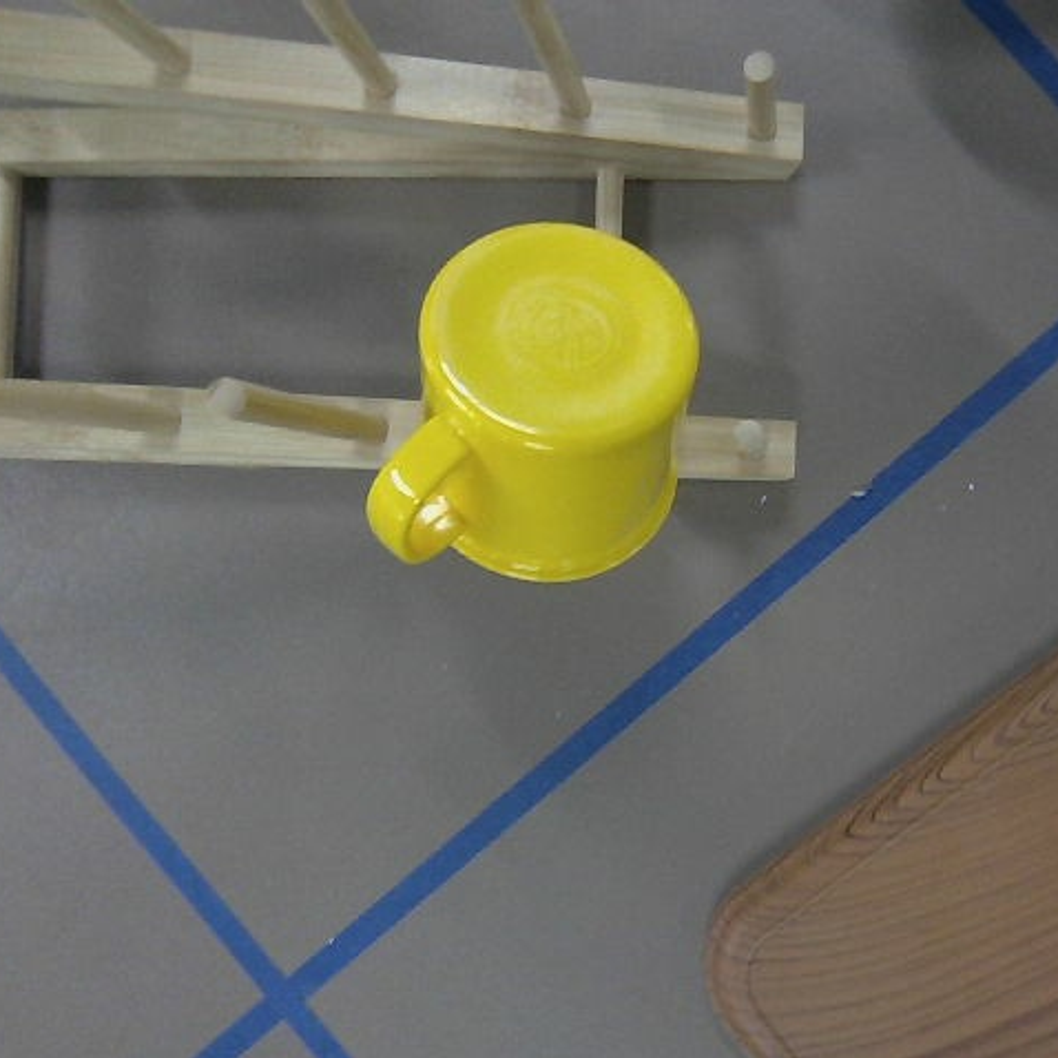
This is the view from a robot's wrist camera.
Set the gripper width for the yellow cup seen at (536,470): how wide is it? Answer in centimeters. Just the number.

5.9

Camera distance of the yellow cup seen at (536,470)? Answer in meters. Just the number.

0.239

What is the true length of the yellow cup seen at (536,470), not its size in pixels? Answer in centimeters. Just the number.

9.4

